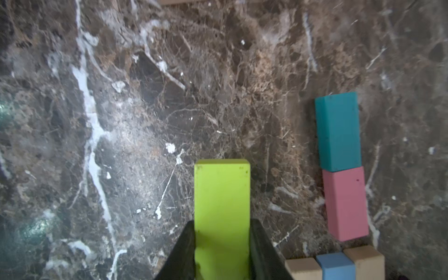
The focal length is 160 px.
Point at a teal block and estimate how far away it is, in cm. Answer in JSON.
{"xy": [336, 108], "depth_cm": 13.0}
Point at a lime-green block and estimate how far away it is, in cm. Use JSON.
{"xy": [221, 176], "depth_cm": 8.1}
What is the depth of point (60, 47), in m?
0.125
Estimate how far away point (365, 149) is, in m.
0.151
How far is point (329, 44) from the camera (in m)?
0.139
